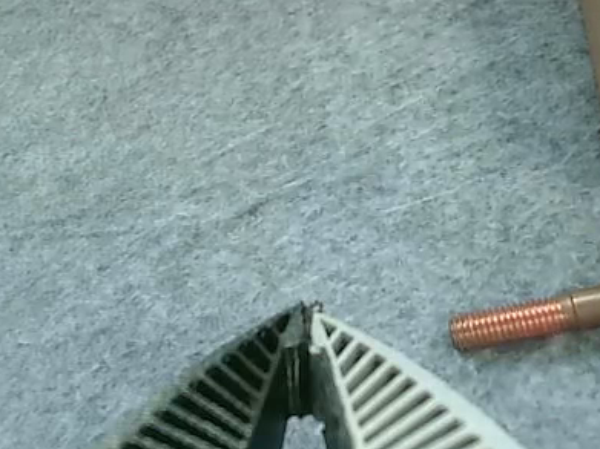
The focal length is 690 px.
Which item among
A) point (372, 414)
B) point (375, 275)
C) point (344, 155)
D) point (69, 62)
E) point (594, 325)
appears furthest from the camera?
point (69, 62)

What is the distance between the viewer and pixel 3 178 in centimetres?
25.6

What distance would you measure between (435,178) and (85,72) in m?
0.147

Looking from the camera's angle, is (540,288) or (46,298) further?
(46,298)

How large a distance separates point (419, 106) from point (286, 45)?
0.190 feet

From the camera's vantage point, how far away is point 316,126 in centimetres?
21.9

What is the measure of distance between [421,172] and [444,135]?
0.045 feet

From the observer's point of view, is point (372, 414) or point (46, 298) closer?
point (372, 414)

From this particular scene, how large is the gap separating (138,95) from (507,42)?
12.9cm

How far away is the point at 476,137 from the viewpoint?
19.7cm

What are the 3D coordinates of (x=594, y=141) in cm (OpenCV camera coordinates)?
(8.0, -2.3, 18.4)

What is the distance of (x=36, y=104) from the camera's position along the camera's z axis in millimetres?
269

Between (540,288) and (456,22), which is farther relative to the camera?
(456,22)

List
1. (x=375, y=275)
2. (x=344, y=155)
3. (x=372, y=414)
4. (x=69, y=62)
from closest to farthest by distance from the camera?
(x=372, y=414), (x=375, y=275), (x=344, y=155), (x=69, y=62)

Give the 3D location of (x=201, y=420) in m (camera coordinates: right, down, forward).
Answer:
(-0.014, 0.028, 0.099)

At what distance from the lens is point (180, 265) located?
212 millimetres

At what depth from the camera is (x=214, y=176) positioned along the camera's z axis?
0.223 meters

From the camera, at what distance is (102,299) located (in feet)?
0.709

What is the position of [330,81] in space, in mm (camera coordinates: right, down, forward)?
(10, -47, 225)

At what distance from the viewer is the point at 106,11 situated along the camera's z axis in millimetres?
281

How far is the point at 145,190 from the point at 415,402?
0.500 feet

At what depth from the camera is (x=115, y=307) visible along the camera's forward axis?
0.213 m

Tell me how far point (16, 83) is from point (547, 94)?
0.658 ft
